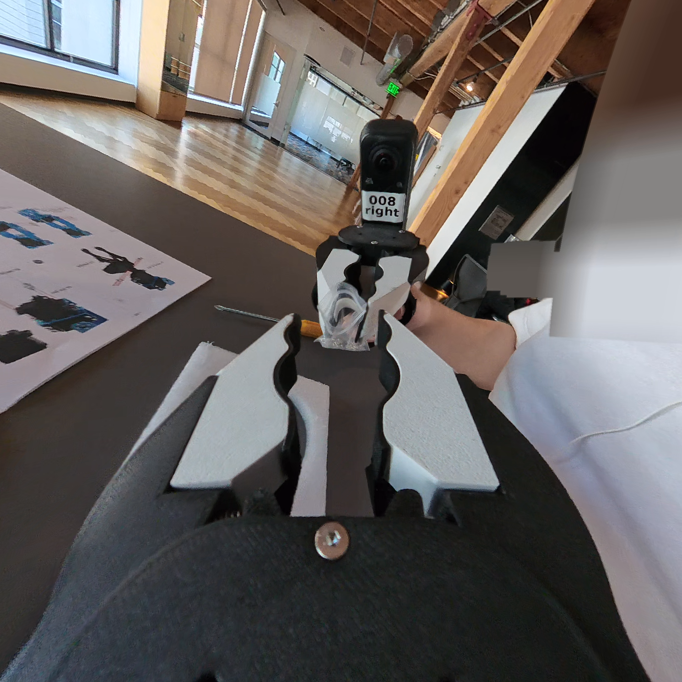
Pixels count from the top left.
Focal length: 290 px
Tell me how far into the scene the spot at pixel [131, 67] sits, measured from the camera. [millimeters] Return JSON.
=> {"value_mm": 4339}
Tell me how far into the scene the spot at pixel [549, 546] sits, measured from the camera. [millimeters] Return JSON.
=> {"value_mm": 52}
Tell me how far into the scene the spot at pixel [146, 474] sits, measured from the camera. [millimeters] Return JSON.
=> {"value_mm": 65}
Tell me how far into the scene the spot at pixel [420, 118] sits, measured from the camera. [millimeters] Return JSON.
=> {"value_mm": 3717}
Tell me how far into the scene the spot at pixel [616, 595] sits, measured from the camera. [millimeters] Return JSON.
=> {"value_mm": 165}
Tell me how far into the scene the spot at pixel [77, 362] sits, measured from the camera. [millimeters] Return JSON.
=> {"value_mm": 187}
